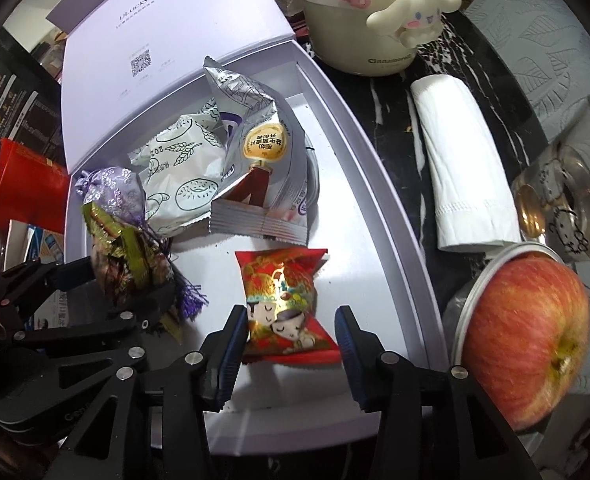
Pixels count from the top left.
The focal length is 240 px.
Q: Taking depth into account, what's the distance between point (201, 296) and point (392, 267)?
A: Approximately 12.0 cm
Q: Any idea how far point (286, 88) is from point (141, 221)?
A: Approximately 14.9 cm
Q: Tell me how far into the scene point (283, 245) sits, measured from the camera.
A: Approximately 14.3 cm
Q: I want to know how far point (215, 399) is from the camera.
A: Approximately 6.0 cm
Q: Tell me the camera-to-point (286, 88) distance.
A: Approximately 16.1 cm
